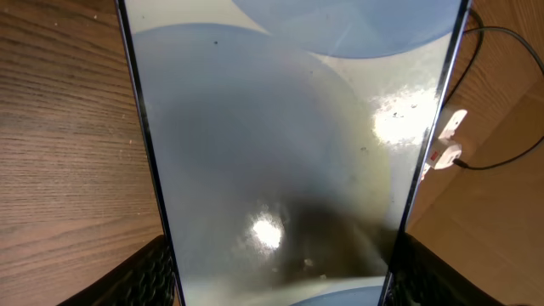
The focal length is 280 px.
Operator: Which one is closer to the lens, the surface at 427,187 or the surface at 87,36, in this image?
Robot: The surface at 87,36.
Operator: What's the depth of the surface at 453,178 in this frame?
Robot: 32.4 inches.
Operator: Which of the surface at 106,95 and the surface at 523,214 is the camera farther from?
Robot: The surface at 523,214.
Operator: How far off is the surface at 516,273 from whoever took this picture?
Robot: 28.0 inches.
Operator: Estimate the camera's range to the surface at 19,22.
Robot: 5.5 inches.
Operator: How far is the surface at 516,273 from the surface at 87,36?
Robot: 39.4 inches.
